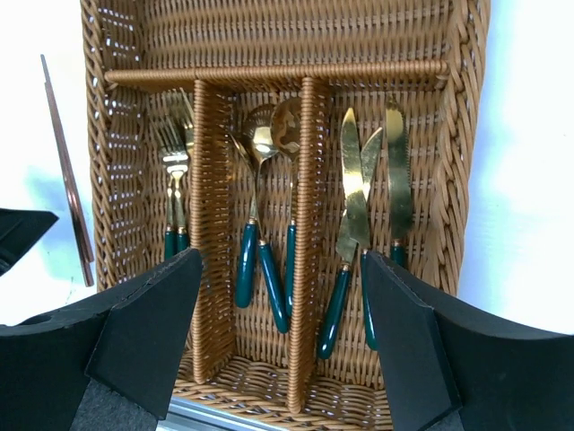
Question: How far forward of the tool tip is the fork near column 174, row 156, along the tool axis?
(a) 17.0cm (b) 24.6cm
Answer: (a) 17.0cm

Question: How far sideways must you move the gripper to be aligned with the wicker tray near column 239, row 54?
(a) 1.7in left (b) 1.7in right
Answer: (a) 1.7in left

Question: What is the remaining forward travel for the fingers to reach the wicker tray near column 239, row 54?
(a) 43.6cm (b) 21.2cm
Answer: (b) 21.2cm

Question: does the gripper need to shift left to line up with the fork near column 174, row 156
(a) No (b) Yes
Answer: (b) Yes

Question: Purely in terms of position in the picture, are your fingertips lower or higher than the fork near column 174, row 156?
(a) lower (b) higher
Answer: (a) lower

